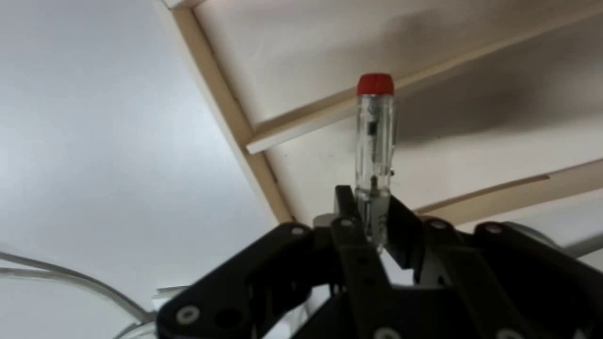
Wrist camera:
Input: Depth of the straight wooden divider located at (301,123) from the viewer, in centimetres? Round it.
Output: Around 21 centimetres.
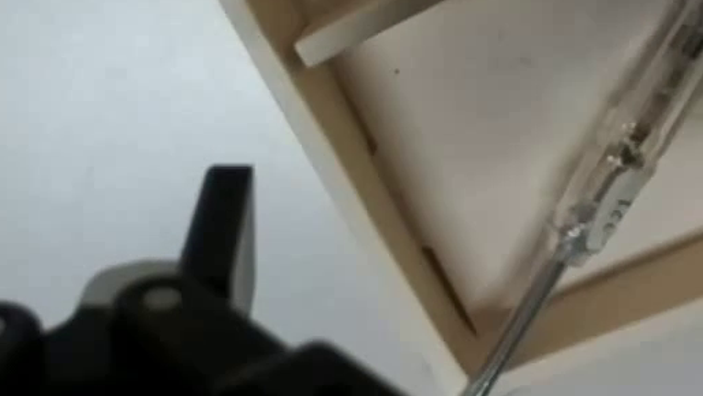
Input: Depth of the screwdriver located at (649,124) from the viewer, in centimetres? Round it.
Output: Around 22 centimetres.
